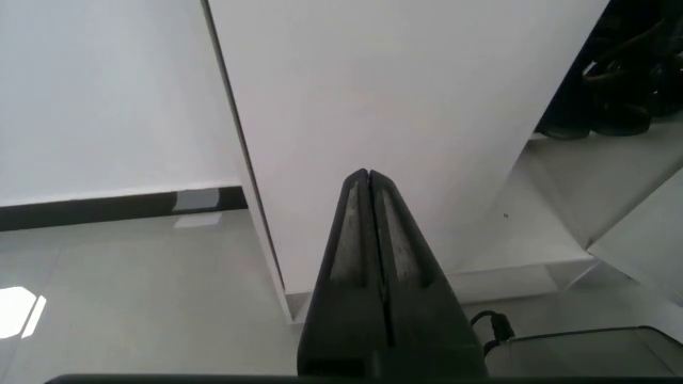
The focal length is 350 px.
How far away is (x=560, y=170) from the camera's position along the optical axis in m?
0.52

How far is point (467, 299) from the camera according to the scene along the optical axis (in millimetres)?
523

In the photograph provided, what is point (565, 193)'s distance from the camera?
512 mm

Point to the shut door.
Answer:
[406,96]
